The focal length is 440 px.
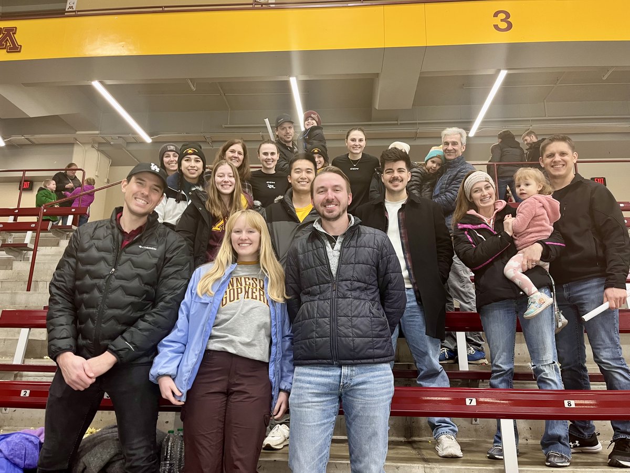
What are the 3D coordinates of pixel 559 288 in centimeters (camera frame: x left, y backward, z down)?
(-143, -261, 31)

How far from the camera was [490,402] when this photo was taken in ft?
7.38

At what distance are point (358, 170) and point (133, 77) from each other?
4.55m

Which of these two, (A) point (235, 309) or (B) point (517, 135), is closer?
(A) point (235, 309)

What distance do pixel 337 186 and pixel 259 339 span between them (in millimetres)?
793

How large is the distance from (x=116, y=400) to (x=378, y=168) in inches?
110

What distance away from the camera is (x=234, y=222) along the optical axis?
2258mm

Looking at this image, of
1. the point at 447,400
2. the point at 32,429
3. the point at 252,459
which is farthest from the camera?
the point at 32,429

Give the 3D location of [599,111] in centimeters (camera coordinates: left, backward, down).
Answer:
(-692, -1083, -305)

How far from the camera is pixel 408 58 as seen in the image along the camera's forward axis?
21.0 ft

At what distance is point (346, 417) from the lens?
1.91m

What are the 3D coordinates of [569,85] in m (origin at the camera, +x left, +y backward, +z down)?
(-5.97, -10.41, -3.52)

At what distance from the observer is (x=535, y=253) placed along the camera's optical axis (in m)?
2.38

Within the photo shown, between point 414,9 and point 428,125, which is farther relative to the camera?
point 428,125

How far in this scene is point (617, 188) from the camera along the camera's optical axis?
11758mm

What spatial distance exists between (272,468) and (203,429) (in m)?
0.68

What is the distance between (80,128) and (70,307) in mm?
11145

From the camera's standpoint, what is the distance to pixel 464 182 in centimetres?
279

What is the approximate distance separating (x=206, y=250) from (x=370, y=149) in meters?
9.00

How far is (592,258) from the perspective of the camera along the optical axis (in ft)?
8.32

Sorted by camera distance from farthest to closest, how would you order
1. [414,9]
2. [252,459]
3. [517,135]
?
[517,135], [414,9], [252,459]

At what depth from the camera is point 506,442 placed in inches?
89.8

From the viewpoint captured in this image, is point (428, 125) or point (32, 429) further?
point (428, 125)
